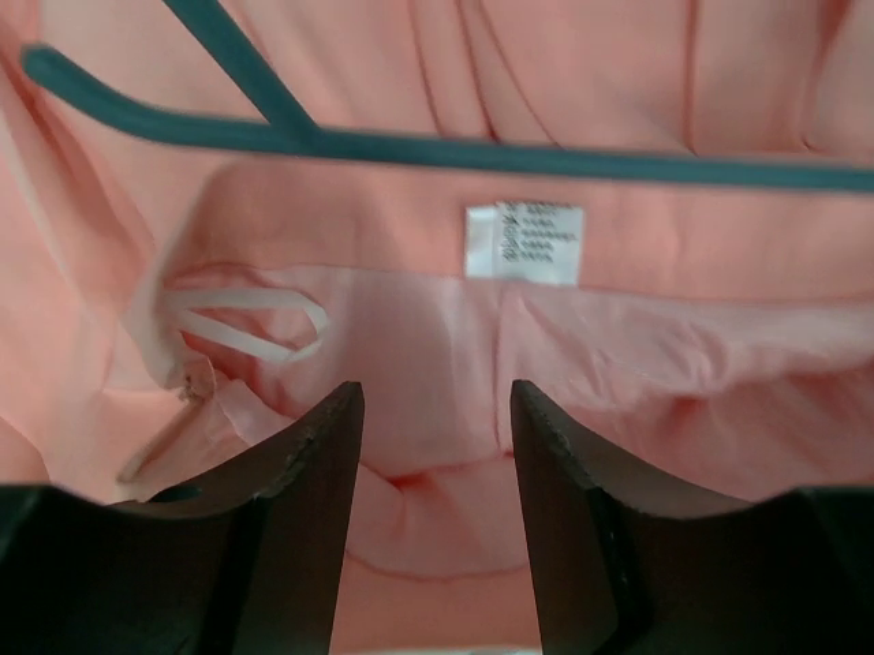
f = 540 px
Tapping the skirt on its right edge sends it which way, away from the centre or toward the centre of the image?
toward the centre
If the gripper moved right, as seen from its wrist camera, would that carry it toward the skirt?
yes
